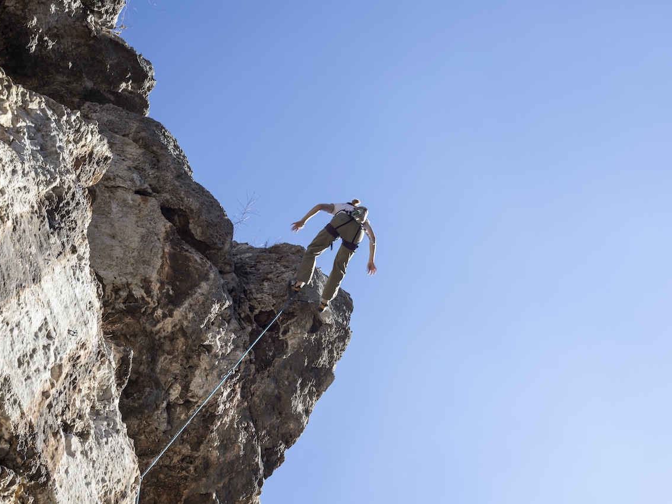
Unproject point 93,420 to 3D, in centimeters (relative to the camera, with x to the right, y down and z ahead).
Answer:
(-199, 138, 549)

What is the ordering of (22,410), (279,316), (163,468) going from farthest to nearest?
1. (279,316)
2. (163,468)
3. (22,410)

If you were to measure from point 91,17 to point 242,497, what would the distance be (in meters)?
6.82

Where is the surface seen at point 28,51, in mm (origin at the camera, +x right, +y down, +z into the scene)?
(-3932, -2569, 8583)

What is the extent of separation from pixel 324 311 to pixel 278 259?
1386 millimetres

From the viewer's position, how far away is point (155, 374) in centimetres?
752

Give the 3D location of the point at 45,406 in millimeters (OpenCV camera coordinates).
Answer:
(-2062, 1098, 4757)

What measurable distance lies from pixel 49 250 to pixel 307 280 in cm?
471

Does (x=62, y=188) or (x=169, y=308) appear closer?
(x=62, y=188)

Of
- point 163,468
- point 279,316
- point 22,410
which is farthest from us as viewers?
point 279,316

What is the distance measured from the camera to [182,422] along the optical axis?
24.8ft

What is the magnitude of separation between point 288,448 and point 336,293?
7.62ft

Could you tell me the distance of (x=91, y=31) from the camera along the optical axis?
366 inches

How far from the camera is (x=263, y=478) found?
841 cm

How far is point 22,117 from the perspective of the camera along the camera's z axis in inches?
198

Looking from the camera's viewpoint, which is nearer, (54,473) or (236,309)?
(54,473)

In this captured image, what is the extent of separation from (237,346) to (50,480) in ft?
12.3

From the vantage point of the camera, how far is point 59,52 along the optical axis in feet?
29.6

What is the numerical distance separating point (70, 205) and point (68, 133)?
0.75m

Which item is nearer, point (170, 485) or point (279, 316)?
point (170, 485)

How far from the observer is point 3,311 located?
167 inches

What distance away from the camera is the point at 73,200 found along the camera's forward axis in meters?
5.24

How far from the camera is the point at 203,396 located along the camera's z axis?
768 cm
